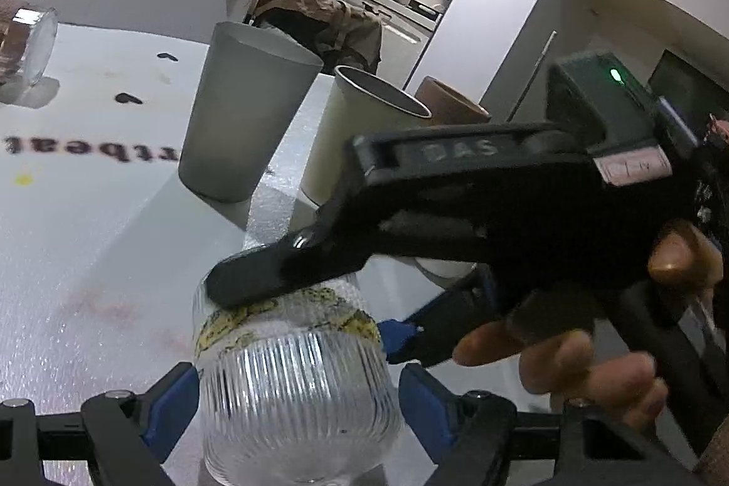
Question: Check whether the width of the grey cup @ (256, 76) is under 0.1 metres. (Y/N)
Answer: Y

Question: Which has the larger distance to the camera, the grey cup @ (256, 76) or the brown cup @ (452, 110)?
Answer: The brown cup.

